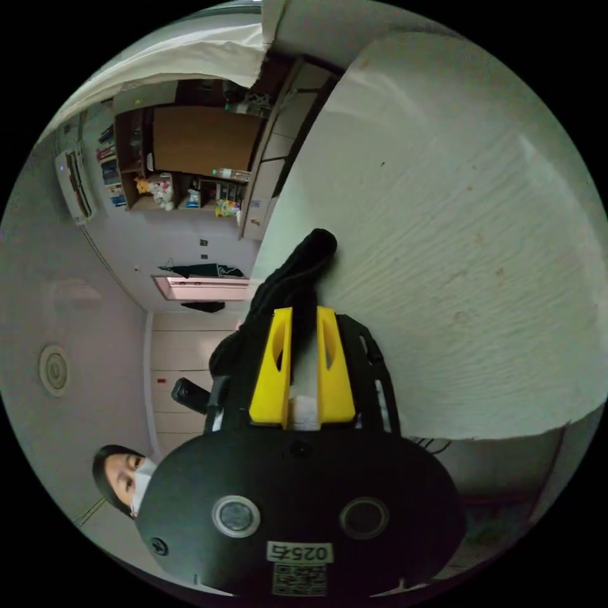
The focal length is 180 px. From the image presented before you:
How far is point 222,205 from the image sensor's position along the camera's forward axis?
142.2 centimetres

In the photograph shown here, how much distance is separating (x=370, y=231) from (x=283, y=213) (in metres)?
0.274

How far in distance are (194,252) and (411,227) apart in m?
2.861

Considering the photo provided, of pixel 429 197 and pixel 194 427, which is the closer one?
pixel 429 197

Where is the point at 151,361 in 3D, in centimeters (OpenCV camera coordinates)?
(-355.0, 118.3, 309.7)

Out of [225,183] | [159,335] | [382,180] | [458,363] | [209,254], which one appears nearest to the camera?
[458,363]

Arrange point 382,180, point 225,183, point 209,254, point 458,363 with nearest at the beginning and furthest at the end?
point 458,363, point 382,180, point 225,183, point 209,254

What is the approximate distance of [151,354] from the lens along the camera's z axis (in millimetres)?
3148

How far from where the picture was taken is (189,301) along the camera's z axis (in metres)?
3.434

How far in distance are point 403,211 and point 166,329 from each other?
4.815 meters

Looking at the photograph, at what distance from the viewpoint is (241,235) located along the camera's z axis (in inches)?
57.27

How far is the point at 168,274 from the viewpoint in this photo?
2.465 m

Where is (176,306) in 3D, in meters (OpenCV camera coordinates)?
(-2.945, -0.090, 3.440)

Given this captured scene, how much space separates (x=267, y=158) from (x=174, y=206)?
1082 millimetres

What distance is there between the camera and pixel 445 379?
0.080 meters

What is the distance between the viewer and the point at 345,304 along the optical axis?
0.170 m

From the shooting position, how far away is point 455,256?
0.246 ft

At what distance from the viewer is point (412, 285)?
104mm

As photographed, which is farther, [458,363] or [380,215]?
[380,215]

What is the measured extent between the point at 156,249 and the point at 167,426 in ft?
12.294

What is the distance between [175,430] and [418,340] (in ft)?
16.237

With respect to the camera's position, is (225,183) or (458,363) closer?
(458,363)

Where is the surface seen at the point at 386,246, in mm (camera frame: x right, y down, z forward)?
(60, -48, 122)
